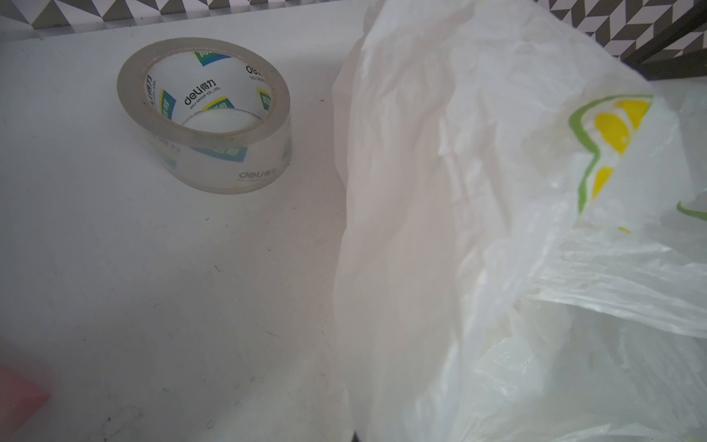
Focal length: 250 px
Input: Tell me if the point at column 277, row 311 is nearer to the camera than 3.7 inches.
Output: No
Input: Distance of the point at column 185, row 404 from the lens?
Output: 5.7 inches
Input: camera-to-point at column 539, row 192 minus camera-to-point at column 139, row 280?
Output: -3.7 inches
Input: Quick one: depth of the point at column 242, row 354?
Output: 6.4 inches
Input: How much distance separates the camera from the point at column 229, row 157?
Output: 6.7 inches
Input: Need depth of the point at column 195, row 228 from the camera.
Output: 7.2 inches
